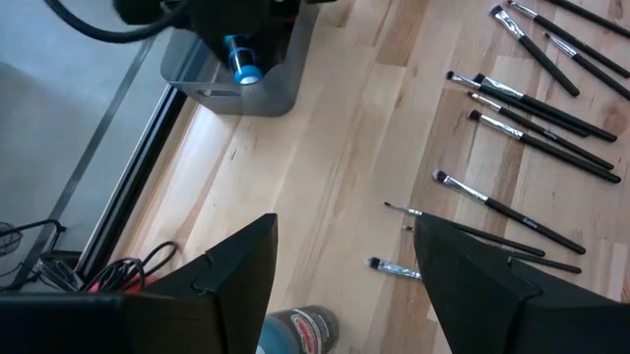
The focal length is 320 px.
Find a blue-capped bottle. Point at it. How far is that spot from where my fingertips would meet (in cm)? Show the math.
Where the fingertips would meet: pixel (346, 236), depth ~ 11.0 cm
Blue-capped bottle: pixel (241, 59), depth ~ 33.0 cm
Ahead = object depth - fingertip depth = 33.0 - 11.0 = 22.0 cm
Right of the fingertips ~ -8.8 cm
Down from the fingertips ~ -14.4 cm
Straight-line distance = sqrt(ahead**2 + right**2 + down**2) = sqrt(22.0**2 + (-8.8)**2 + (-14.4)**2) = 27.7 cm
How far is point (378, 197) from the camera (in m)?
0.327
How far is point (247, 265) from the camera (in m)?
0.075
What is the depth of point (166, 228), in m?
0.381
